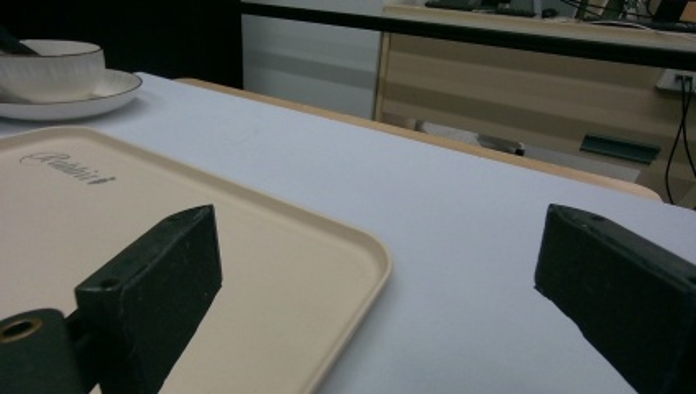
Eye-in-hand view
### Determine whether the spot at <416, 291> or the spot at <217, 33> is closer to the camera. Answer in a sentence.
The nearer one is the spot at <416, 291>.

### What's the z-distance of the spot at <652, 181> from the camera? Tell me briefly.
Estimated at 1.124 m.

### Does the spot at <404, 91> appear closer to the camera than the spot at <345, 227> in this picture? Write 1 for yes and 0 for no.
0

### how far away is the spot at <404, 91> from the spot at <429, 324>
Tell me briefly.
Close to 1.302 m.

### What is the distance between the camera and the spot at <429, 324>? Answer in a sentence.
That's 0.192 m.

